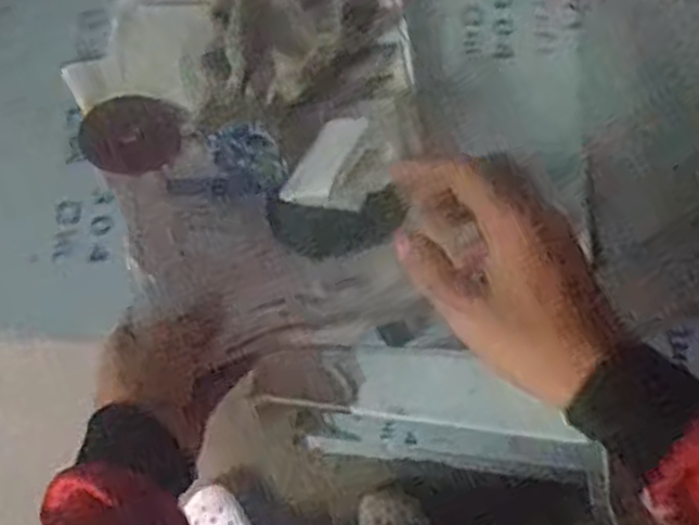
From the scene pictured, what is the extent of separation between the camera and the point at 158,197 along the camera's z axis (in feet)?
1.94

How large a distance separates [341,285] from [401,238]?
9.0 cm

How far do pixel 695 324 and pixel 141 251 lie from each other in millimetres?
400

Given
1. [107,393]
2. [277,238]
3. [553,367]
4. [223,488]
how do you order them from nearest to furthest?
1. [553,367]
2. [107,393]
3. [277,238]
4. [223,488]

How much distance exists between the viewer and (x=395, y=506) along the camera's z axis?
4.266 ft

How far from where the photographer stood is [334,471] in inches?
51.92

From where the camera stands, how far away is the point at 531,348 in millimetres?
387

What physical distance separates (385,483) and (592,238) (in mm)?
776

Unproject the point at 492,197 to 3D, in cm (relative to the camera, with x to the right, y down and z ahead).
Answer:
(6.8, -3.1, 41.1)

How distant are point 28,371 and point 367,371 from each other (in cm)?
85.8

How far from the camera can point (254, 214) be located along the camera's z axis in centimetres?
59.8

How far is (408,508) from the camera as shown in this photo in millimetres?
1296

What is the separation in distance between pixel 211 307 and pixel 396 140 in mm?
192

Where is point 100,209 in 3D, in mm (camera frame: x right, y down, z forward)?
(-184, -39, 622)

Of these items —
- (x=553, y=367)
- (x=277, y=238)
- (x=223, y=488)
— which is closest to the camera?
(x=553, y=367)

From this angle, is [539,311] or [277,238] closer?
[539,311]

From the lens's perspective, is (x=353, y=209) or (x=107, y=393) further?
(x=353, y=209)

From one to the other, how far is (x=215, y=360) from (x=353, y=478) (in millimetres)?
863

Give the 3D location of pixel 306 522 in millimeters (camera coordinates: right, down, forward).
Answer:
(-65, 387, 1273)

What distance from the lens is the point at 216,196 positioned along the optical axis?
0.60 metres

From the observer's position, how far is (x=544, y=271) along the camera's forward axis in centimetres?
38.9

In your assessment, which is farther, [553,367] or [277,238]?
[277,238]

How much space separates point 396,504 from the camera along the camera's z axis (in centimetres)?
130.1
